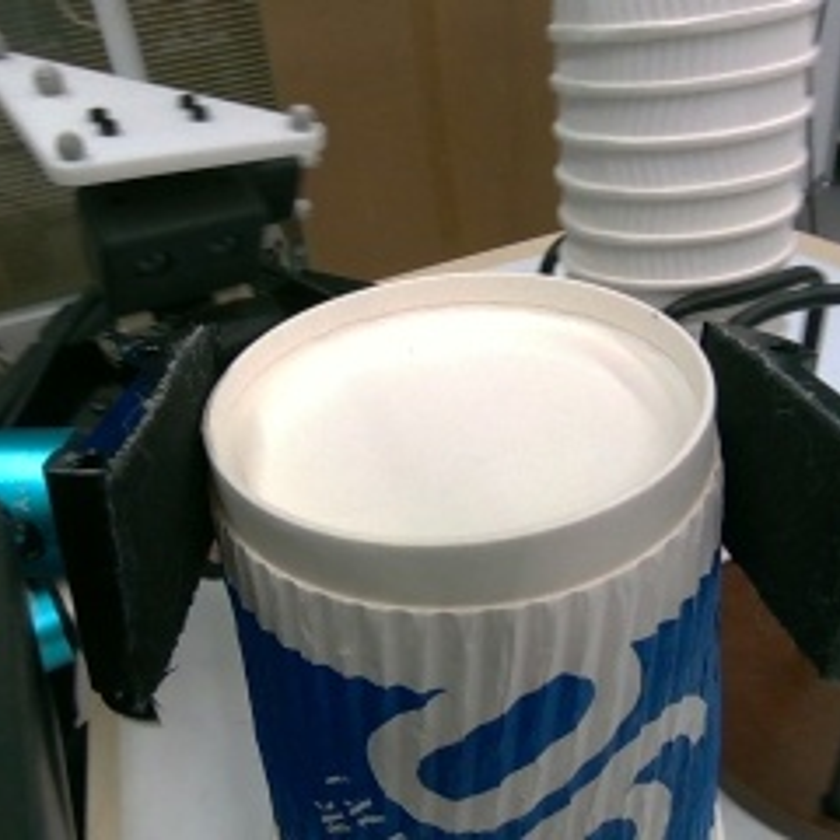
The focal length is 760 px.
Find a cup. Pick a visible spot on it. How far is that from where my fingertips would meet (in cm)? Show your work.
Where the fingertips would meet: pixel (459, 463), depth ≈ 11.2 cm
Cup: pixel (470, 579), depth ≈ 7.4 cm
Forward = object depth − fingertip depth = 7.4 − 11.2 = -3.8 cm
Right of the fingertips ≈ -0.2 cm
Down from the fingertips ≈ 0.9 cm
Distance = √(forward² + right² + down²) = √((-3.8)² + (-0.2)² + 0.9²) = 3.9 cm
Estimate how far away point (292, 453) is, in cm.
9.4
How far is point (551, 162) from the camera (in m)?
1.943
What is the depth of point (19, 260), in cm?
241.5
